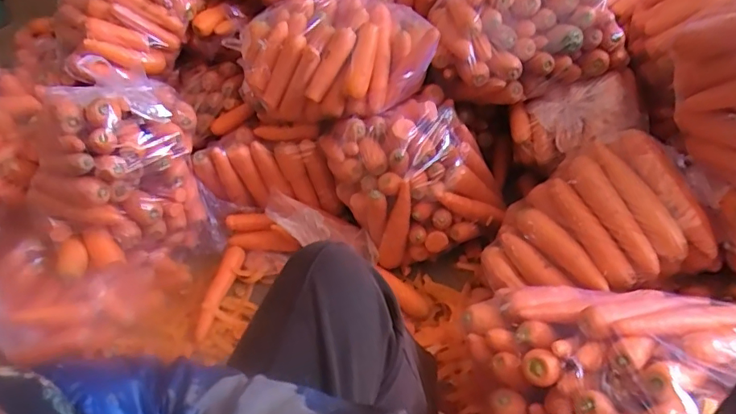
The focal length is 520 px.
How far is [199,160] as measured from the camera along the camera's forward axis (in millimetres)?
1153

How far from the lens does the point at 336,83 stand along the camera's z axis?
42.01 inches

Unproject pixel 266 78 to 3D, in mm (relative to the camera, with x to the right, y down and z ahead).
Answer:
(-216, -273, 1107)

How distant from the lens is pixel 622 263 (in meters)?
0.883

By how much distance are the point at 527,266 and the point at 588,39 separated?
0.463 m

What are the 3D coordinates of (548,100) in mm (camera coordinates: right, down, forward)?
(385, -227, 1111)

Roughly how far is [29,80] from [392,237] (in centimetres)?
88.8

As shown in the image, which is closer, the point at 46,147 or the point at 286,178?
the point at 46,147

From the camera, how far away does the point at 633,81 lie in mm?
1078

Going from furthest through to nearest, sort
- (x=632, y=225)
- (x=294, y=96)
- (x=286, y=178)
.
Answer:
(x=286, y=178), (x=294, y=96), (x=632, y=225)

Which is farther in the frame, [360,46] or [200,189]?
[200,189]

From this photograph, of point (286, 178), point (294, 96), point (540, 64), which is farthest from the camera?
point (286, 178)

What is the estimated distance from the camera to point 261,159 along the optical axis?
1.207m

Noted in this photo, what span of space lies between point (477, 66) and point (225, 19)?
662 mm

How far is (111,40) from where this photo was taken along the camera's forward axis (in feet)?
3.831

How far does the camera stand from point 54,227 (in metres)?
1.023

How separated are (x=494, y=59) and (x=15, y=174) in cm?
97.0

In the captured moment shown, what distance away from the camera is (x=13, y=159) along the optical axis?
1024 mm

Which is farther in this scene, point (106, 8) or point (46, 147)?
point (106, 8)

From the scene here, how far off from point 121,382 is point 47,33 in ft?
4.176

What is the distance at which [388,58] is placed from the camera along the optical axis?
106.3 centimetres

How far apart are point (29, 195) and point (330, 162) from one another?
611mm

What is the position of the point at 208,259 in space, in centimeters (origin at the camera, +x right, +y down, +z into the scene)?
(-38.5, 12.8, 126.4)
